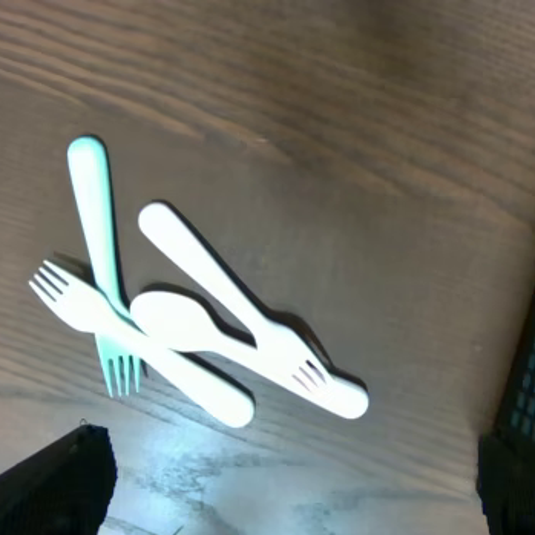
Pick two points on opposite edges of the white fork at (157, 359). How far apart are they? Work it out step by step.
Actual span ≈ 16.0 cm
Opposite edges: (35, 275), (248, 422)
Apparent span = √((248 − 35)² + (422 − 275)²) = 259 px
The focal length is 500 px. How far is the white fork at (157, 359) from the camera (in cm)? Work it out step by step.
Distance = focal length × actual span / apparent span = 500 × 16.0 / 259 = 30.9 cm
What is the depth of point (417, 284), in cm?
32.3
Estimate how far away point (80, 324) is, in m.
0.299
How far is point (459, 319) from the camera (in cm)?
32.5
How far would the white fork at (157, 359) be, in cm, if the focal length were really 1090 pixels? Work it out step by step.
Distance = focal length × actual span / apparent span = 1090 × 16.0 / 259 = 67.3 cm
